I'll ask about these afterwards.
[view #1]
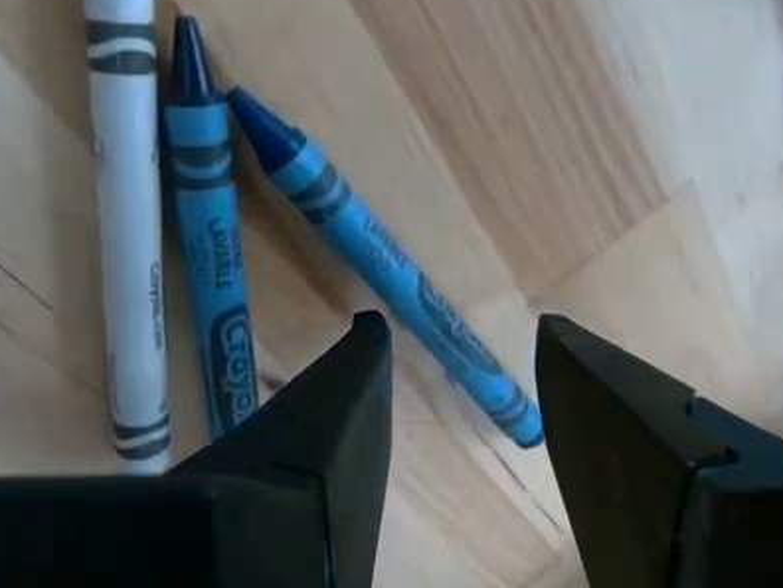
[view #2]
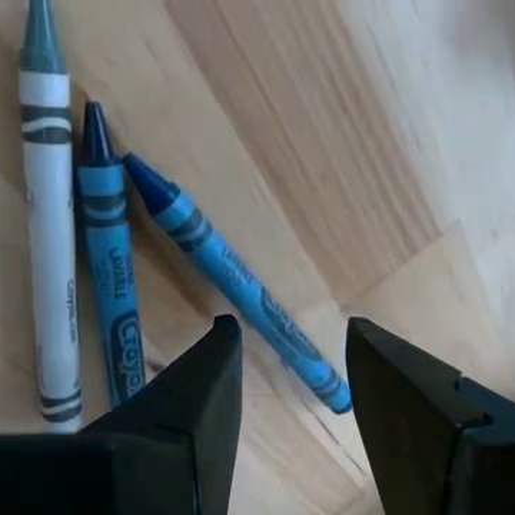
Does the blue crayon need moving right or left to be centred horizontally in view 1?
Right.
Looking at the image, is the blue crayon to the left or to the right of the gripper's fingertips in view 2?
Left.
